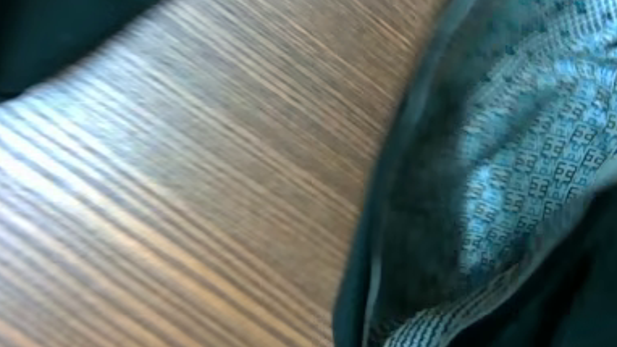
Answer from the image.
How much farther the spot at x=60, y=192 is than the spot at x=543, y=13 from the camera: 5.3 cm.
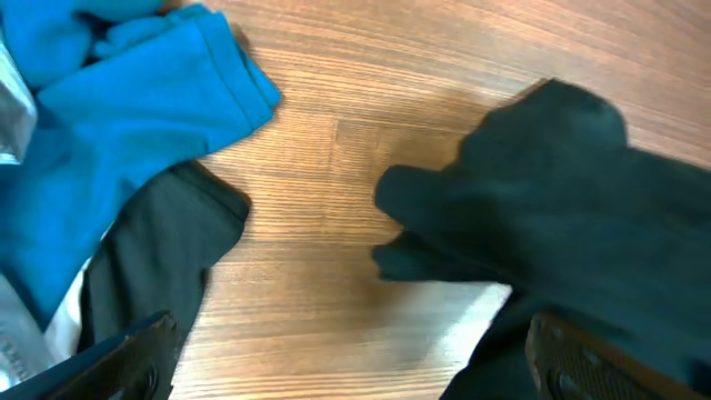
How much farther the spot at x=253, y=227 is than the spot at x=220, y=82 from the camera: 4.6 cm.
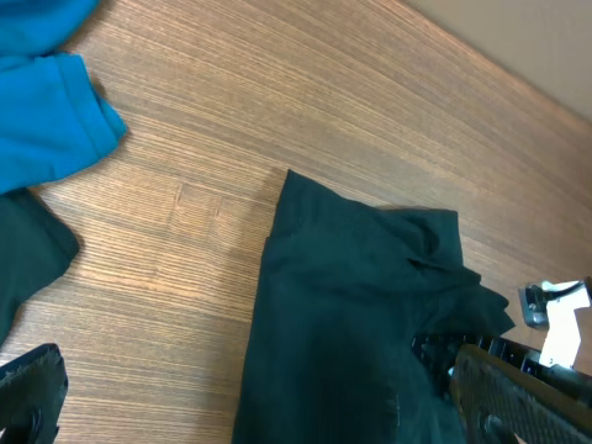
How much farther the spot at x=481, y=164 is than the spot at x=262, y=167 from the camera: 14.1 cm.
